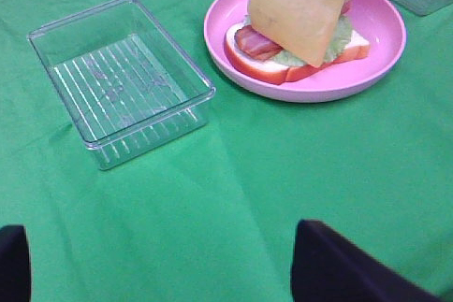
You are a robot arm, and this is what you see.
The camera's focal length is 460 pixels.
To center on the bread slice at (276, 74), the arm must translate right.
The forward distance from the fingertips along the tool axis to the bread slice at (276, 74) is 36.5 centimeters.
